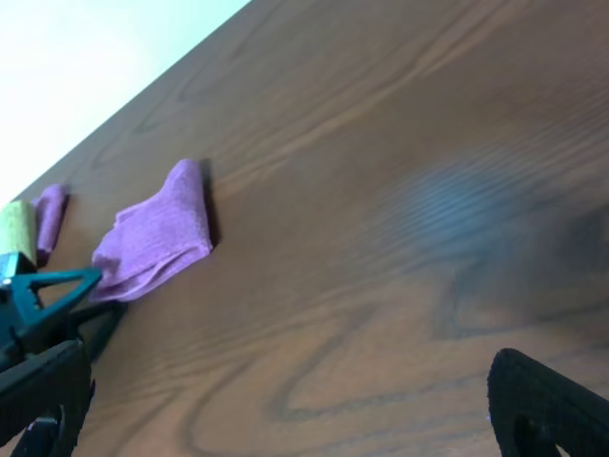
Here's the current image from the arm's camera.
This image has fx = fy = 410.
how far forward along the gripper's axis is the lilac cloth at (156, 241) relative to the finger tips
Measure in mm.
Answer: 318
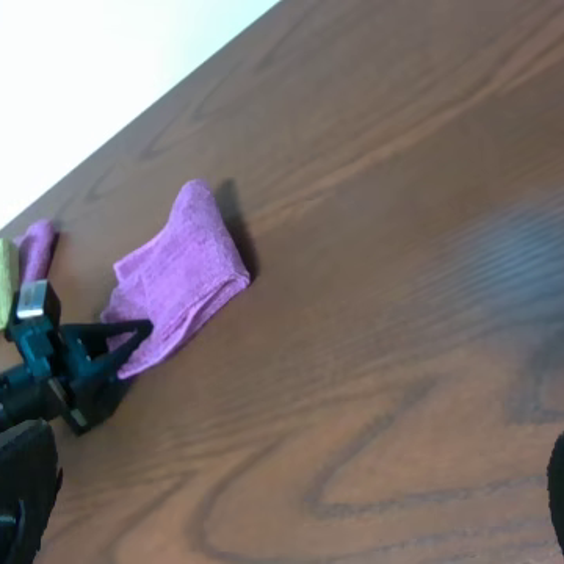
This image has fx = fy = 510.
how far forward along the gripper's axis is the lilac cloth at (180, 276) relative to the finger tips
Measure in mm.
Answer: 338
